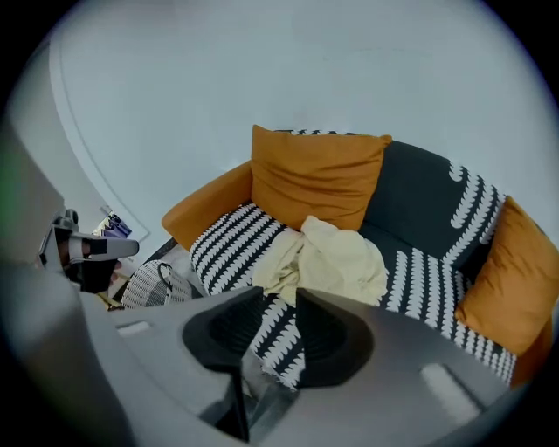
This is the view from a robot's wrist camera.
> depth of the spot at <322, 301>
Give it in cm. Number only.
7.4
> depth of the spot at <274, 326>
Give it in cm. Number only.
27.6
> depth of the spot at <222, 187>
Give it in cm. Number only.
54.6
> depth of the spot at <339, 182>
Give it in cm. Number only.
32.6
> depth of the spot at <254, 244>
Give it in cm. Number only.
46.5
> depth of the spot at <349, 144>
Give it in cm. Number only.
28.7
